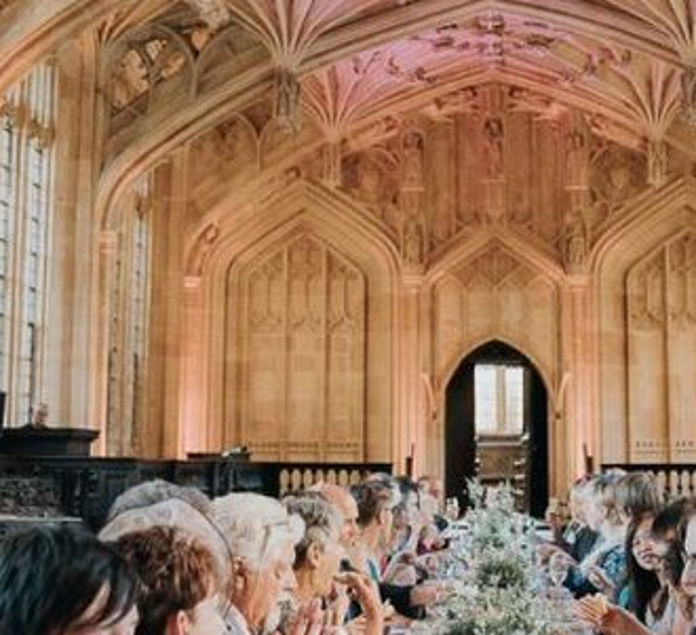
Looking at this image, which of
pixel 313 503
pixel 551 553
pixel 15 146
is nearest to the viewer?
pixel 313 503

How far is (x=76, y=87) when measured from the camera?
18.4 meters

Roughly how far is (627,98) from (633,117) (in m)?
0.32

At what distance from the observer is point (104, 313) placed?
62.5 feet

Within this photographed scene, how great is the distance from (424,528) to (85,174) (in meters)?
7.73

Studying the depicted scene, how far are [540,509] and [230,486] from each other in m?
8.54

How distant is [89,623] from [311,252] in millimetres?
22174

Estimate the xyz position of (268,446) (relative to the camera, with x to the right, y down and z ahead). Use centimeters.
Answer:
(-128, 207, 2411)

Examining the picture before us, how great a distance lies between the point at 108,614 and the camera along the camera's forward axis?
2.22 metres

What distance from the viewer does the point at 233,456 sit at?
1801 centimetres

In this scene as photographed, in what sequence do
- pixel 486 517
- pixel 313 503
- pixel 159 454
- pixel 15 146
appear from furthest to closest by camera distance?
pixel 159 454 → pixel 15 146 → pixel 486 517 → pixel 313 503

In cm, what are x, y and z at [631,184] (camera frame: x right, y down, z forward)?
(464, -217, 2375)

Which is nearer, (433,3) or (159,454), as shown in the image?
(433,3)

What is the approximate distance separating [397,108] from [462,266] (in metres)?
3.07

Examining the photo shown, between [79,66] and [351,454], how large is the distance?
8.47 m

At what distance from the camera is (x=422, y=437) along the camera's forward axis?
2379 cm

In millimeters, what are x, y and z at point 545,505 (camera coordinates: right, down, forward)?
(3289, 3113, 24609)

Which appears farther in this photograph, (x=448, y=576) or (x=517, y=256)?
(x=517, y=256)

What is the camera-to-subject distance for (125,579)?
2272 millimetres

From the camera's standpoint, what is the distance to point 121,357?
2146 cm

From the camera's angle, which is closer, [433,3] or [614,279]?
[433,3]

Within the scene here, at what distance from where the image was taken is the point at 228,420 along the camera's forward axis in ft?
79.1

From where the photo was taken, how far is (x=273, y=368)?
2418cm
